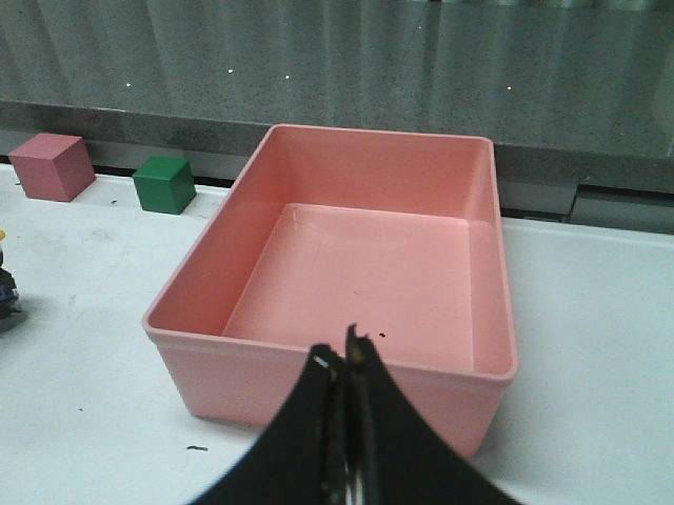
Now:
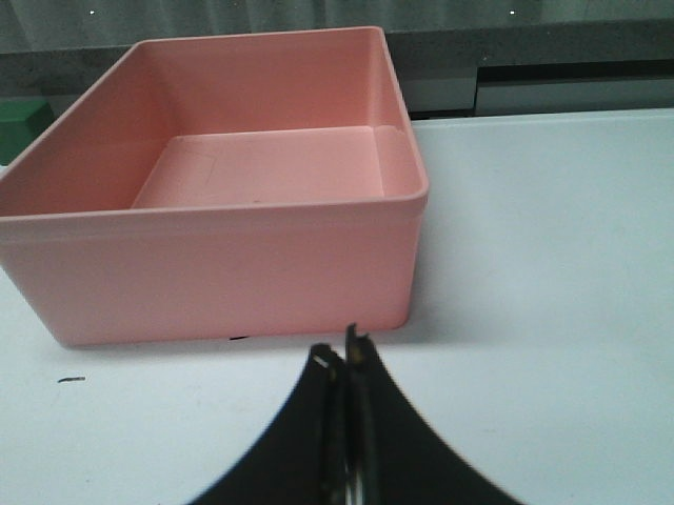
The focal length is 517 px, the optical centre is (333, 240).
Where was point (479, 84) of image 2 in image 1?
[578, 195]
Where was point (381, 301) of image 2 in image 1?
[458, 438]
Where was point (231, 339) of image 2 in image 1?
hidden
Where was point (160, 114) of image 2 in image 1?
[280, 186]
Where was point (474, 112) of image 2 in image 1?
[569, 218]
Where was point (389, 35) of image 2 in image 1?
[497, 146]
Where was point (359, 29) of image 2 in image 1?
[469, 139]
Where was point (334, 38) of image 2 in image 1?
[446, 144]
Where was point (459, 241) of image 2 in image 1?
[535, 371]
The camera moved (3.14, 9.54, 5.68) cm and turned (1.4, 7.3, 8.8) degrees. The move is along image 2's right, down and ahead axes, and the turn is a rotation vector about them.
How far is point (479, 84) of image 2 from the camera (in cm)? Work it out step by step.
Same point in image 1: (578, 195)
Lens distortion: small
Corrected for the turn = (578, 195) rotated by (-1.4, -7.3, -8.8) degrees = (493, 179)
Shift in y = 179 − 84 = 95 px
Pixels from centre = 179 − 240 = -61 px
Depth = (focal length × move down − pixels from centre × move ahead) / shift = (517 × 9.54 − (-61) × 5.68) / 95 = (4932.18 − (-346.48)) / 95 = 5278.66 / 95 = 55.6 cm
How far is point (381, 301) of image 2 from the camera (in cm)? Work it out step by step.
Same point in image 1: (458, 438)
Lens distortion: small
Corrected for the turn = (458, 438) rotated by (-1.4, -7.3, -8.8) degrees = (420, 431)
Shift in y = 431 − 301 = 130 px
Pixels from centre = 431 − 240 = 191 px
Depth = (focal length × move down − pixels from centre × move ahead) / shift = (517 × 9.54 − 191 × 5.68) / 130 = (4932.18 − 1084.88) / 130 = 3847.3 / 130 = 29.6 cm
